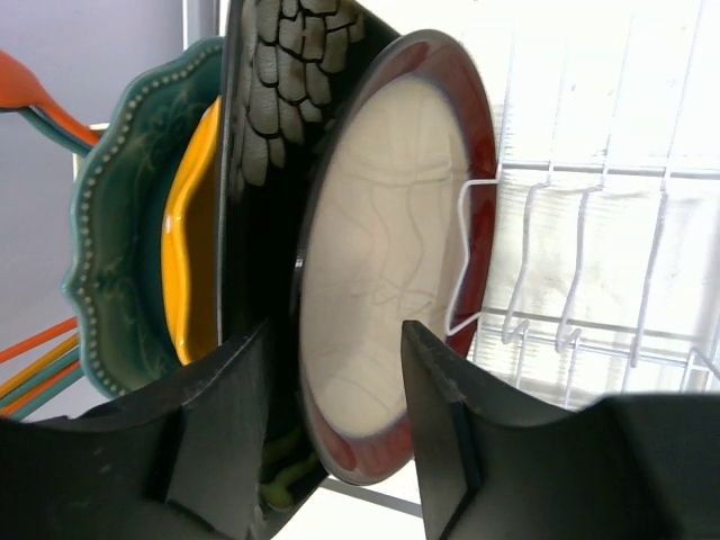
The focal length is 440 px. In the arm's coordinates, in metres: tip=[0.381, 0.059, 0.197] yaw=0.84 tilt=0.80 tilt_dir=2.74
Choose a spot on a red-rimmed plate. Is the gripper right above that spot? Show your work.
Red-rimmed plate: at (380, 252)
Spot straight below the gripper: (390, 292)
Error right in the image ≈ -0.003 m
Error up in the image ≈ 0.020 m
Image right, in the arm's axes = (cos(yaw), sin(yaw)) = (cos(0.84), sin(0.84)) = (0.667, 0.745)
Image up, in the arm's axes = (-sin(yaw), cos(yaw)) = (-0.745, 0.667)
Move = error right × image right + error up × image up = -0.003 × (0.667, 0.745) + 0.020 × (-0.745, 0.667) = (-0.017, 0.011) m
Target = tip + move = (0.381, 0.059) + (-0.017, 0.011) = (0.364, 0.070) m
Distance to move = √((-0.017)² + 0.011²) = 0.02025 m
Lined up (within 0.02 m)? 0.02025 ≥ 0.02, so no
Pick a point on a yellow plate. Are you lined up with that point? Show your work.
Yellow plate: at (188, 246)
Spot straight below the gripper: (390, 292)
Error right in the image ≈ -0.051 m
Error up in the image ≈ 0.025 m
Image right, in the arm's axes = (cos(yaw), sin(yaw)) = (cos(0.84), sin(0.84)) = (0.667, 0.745)
Image up, in the arm's axes = (-sin(yaw), cos(yaw)) = (-0.745, 0.667)
Move = error right × image right + error up × image up = -0.051 × (0.667, 0.745) + 0.025 × (-0.745, 0.667) = (-0.053, -0.021) m
Target = tip + move = (0.381, 0.059) + (-0.053, -0.021) = (0.328, 0.038) m
Distance to move = √((-0.053)² + (-0.021)²) = 0.057 m
Lined up (within 0.02 m)? 0.057 ≥ 0.02, so no
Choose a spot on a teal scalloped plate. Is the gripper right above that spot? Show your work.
Teal scalloped plate: at (114, 281)
Spot straight below the gripper: (390, 292)
Error right in the image ≈ -0.094 m
Error up in the image ≈ 0.010 m
Image right, in the arm's axes = (cos(yaw), sin(yaw)) = (cos(0.84), sin(0.84)) = (0.667, 0.745)
Image up, in the arm's axes = (-sin(yaw), cos(yaw)) = (-0.745, 0.667)
Move = error right × image right + error up × image up = -0.094 × (0.667, 0.745) + 0.010 × (-0.745, 0.667) = (-0.070, -0.063) m
Target = tip + move = (0.381, 0.059) + (-0.070, -0.063) = (0.311, -0.004) m
Distance to move = √((-0.070)² + (-0.063)²) = 0.094 m
Lined up (within 0.02 m)? 0.094 ≥ 0.02, so no
